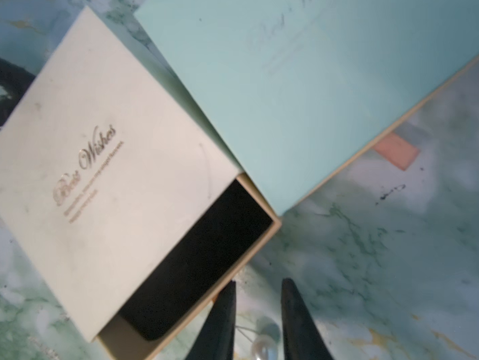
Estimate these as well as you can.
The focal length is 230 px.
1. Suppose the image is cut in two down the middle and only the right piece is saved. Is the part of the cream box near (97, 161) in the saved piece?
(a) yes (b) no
(b)
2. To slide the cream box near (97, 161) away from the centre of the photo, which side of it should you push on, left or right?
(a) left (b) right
(b)
